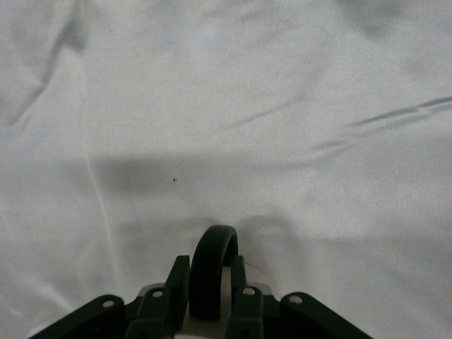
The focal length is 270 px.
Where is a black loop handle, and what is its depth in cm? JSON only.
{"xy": [217, 247], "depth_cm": 13.9}
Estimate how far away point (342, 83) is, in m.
0.18
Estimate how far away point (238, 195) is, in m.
0.20
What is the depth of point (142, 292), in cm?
12.2
